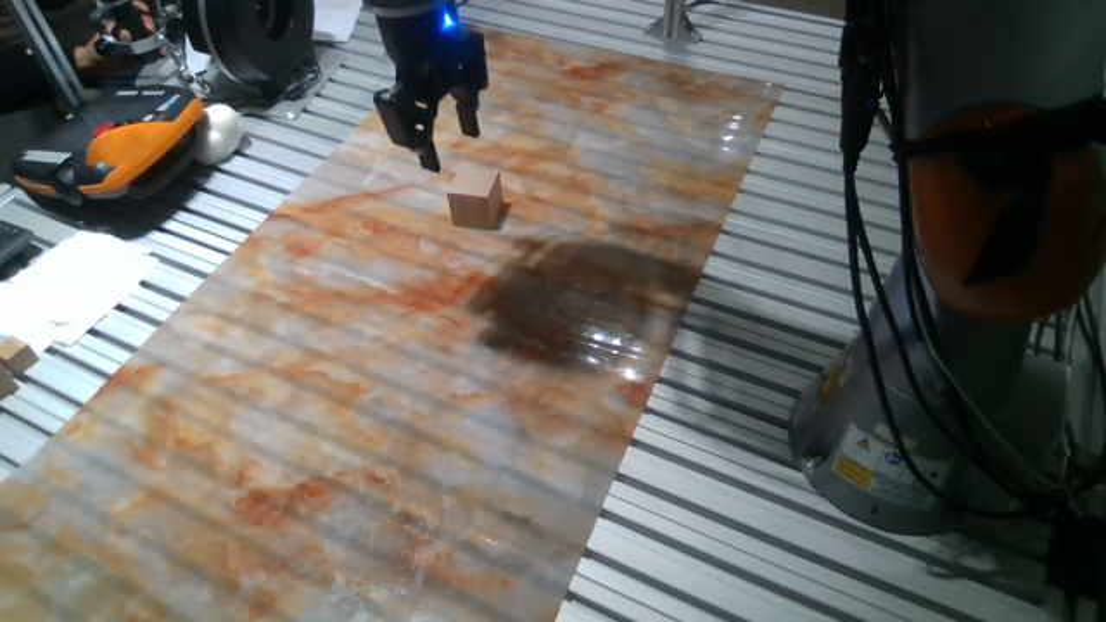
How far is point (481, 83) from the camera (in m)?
0.82
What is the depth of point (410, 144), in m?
0.76
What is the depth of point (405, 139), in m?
0.76
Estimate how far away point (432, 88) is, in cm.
75.3
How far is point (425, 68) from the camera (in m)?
0.75
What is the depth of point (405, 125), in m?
0.75
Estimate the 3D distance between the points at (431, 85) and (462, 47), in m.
0.06
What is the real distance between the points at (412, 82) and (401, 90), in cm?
1.3
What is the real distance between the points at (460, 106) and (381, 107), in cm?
11.8
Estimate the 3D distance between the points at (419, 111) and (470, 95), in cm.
7.1
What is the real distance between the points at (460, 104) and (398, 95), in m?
0.12
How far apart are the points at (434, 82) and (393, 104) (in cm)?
5.0
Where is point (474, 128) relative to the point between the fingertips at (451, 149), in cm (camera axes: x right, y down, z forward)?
2.3, -2.4, 1.1
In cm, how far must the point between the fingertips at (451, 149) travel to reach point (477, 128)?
3.7
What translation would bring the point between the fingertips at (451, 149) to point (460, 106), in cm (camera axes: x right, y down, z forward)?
0.9, -4.5, -0.1
